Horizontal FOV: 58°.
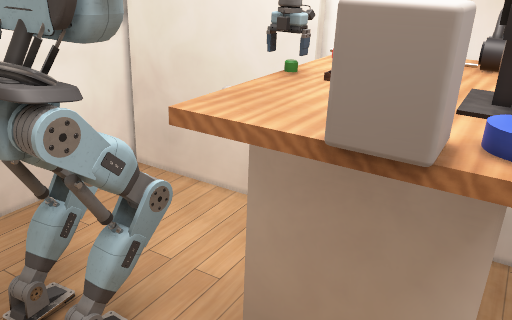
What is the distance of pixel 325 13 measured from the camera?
7.096ft

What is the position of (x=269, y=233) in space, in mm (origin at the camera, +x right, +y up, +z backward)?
(38, -209, -1307)

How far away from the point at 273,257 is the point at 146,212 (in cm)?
47.3

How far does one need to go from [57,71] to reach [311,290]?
183.0 centimetres

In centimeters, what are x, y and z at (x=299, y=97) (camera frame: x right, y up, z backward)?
(10.3, 14.7, -108.4)

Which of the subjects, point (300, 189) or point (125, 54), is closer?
point (300, 189)

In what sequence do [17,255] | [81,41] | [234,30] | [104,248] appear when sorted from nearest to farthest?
[81,41] < [104,248] < [17,255] < [234,30]

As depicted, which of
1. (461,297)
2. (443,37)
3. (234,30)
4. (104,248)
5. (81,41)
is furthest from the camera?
(234,30)

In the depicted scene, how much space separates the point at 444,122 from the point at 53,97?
0.936 m

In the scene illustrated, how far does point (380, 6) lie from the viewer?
0.660 m

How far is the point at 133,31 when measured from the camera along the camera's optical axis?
2.710m

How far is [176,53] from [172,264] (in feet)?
3.999

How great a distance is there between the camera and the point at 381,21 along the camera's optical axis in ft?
2.184

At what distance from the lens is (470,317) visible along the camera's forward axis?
107.5 cm

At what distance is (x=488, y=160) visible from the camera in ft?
2.449

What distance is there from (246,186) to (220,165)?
0.658 feet

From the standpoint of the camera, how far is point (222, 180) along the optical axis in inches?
106.72

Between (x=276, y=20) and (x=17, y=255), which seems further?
(x=17, y=255)

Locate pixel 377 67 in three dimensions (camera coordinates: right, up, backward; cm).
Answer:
(18.2, 13.9, -68.9)

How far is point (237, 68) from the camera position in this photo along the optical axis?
95.31 inches

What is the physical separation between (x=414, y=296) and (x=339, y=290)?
0.652ft

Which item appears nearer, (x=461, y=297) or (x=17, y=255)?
(x=461, y=297)

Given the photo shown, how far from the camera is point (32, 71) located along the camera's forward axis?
1.172 metres
